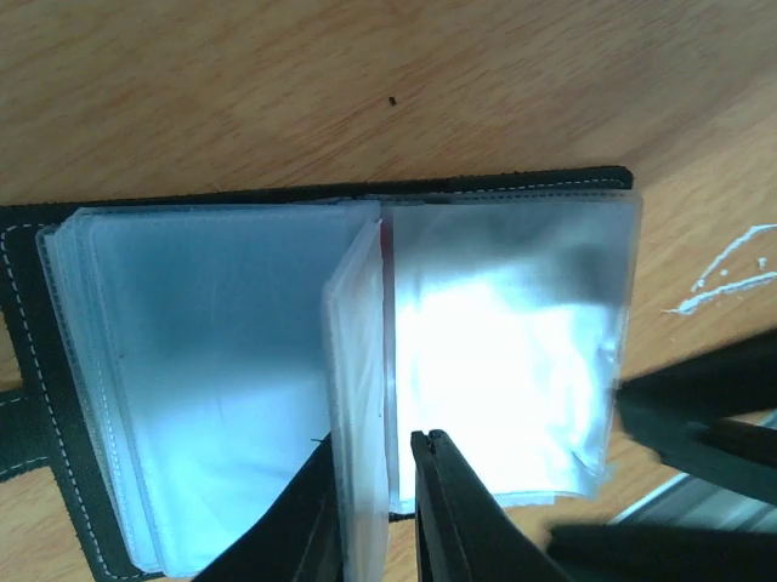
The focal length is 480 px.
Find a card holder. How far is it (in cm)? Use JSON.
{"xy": [163, 296], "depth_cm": 10.1}
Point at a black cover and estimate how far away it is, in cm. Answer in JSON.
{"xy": [55, 435], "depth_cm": 11.3}
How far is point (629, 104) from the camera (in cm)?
12.9
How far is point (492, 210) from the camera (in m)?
0.115
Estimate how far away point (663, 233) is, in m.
0.147
